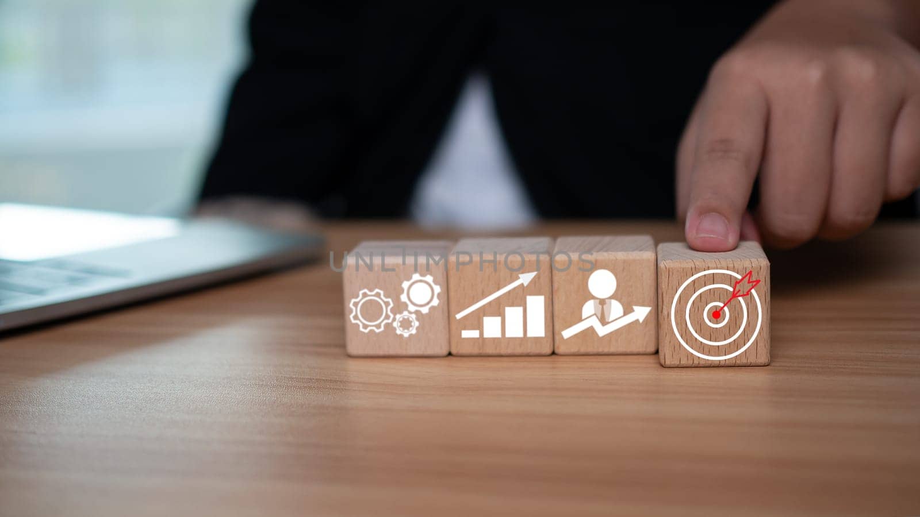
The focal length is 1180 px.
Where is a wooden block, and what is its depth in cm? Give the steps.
Position in the image: (708, 308)
Edge pixels: (703, 252), (725, 365)
Size in the image = √((725 − 703)² + (365 − 252)²) = 115 px
Physical size ≈ 3.3 cm
Depth = focal length × physical size ÷ size in the image = 1180 × 3.3 ÷ 115 = 33.9 cm
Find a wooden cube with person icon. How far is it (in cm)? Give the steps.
Position in the image: (605, 294)
Edge pixels: (604, 235), (605, 353)
Size in the image = √((605 − 604)² + (353 − 235)²) = 118 px
Physical size ≈ 3.5 cm
Depth = focal length × physical size ÷ size in the image = 1180 × 3.5 ÷ 118 = 35.0 cm
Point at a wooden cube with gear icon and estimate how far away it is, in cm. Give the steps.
Position in the image: (397, 299)
Edge pixels: (390, 355), (403, 241)
Size in the image = √((403 − 390)² + (355 − 241)²) = 115 px
Physical size ≈ 3.4 cm
Depth = focal length × physical size ÷ size in the image = 1180 × 3.4 ÷ 115 = 34.9 cm
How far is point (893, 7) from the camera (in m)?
0.449
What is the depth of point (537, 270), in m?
0.347
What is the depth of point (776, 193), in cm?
39.2
